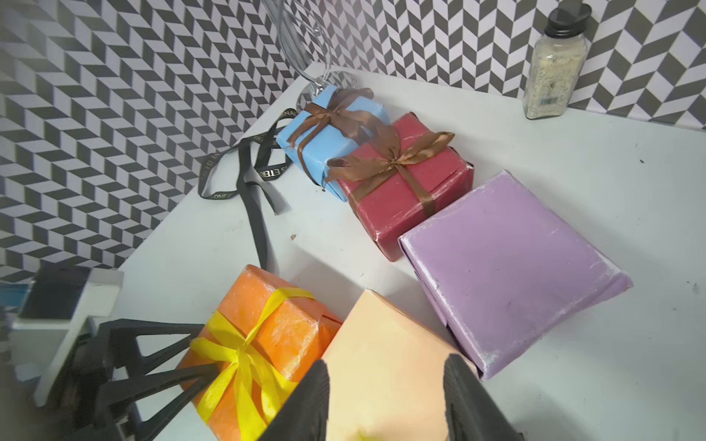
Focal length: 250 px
depth reading for the orange box at column 295, row 334 (cm) = 24.7
TCP approach offset of the yellow ribbon at column 248, row 366 (cm) = 9.5
end effector lateral offset to the orange box at column 295, row 334 (cm) = left 7.8
lateral correction for the yellow ribbon at column 248, row 366 (cm) = left 12.1
